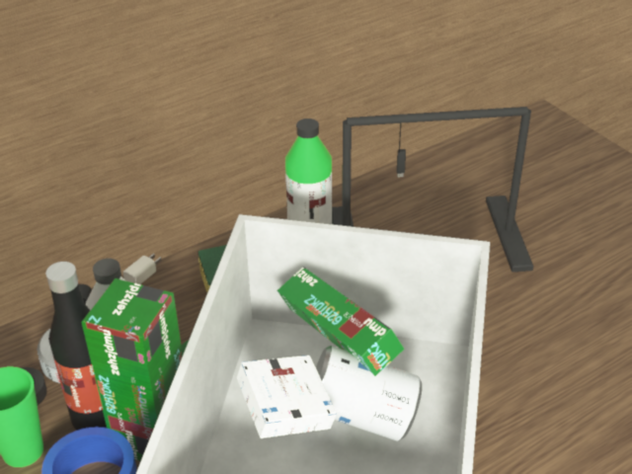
Find the distance between the box at (341,320) and the camera.
A: 226cm
B: 23cm
C: 105cm
D: 49cm

C

How far away from the viewer does the bottle at (73,349) sit?
A: 103cm
B: 412cm
C: 260cm
D: 164cm

A

does the cup at (19,419) sit closer to the lens than pixel (52,122) does
A: Yes
B: No

A

Of the plug at (141,270) and pixel (465,25), which lies nearer to the camera?
A: the plug at (141,270)
B: pixel (465,25)

A

